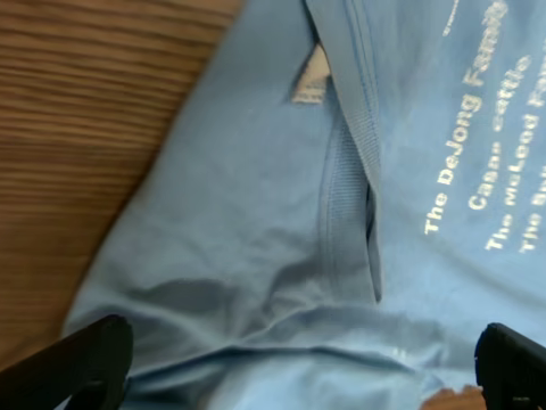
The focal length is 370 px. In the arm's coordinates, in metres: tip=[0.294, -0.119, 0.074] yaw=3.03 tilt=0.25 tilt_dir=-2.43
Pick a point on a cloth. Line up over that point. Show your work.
Cloth: at (405, 212)
Going straight down, the gripper lands at: (275, 228)
Gap right in the picture: about 0.065 m
Gap up in the picture: about 0.006 m
Picture right, in the arm's axes = (cos(yaw), sin(yaw)) = (cos(3.03), sin(3.03)) = (-0.994, 0.111)
Picture up, in the arm's axes = (-sin(yaw), cos(yaw)) = (-0.111, -0.994)
Move = gap right * picture right + gap up * picture up = 0.065 * (-0.994, 0.111) + 0.006 * (-0.111, -0.994) = (-0.065, 0.001) m
Target = tip + move = (0.294, -0.119) + (-0.065, 0.001) = (0.229, -0.118) m
Distance to move = sqrt((-0.065)^2 + 0.001^2) = 0.065 m
Lined up already (within 0.02 m)? 0.065 >= 0.02, so no
